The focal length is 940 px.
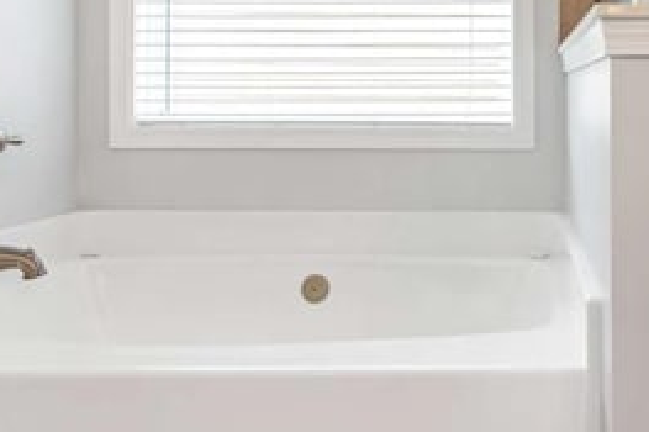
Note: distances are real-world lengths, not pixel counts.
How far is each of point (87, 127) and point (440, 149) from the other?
1.00 m

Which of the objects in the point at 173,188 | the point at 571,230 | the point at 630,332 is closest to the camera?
the point at 630,332

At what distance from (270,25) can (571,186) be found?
99cm

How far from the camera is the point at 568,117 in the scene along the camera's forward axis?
2.29 metres

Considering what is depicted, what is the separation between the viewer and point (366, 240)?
2686mm

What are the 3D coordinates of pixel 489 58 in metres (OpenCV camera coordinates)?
(0.47, -0.45, 2.61)

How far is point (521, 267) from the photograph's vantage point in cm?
237

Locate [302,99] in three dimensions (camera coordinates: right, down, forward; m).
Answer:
(-0.06, -0.33, 2.72)

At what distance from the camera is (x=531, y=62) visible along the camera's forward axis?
2570 millimetres

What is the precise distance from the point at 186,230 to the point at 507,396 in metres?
1.40

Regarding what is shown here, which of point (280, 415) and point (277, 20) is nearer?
point (280, 415)

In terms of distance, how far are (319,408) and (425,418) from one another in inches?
6.9

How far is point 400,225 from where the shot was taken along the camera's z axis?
267 centimetres

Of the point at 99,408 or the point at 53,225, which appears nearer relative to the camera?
the point at 99,408

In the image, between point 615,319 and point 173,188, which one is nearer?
point 615,319

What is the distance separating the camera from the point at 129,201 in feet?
9.24

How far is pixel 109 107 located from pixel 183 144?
235 millimetres

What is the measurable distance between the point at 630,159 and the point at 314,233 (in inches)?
56.0

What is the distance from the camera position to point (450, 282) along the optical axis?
8.18 feet

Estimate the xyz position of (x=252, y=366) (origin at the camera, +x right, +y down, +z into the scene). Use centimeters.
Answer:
(-11, 24, 163)

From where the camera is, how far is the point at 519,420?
1582 mm

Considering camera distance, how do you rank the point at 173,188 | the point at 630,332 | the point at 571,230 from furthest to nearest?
the point at 173,188 > the point at 571,230 > the point at 630,332

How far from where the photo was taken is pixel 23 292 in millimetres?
2367
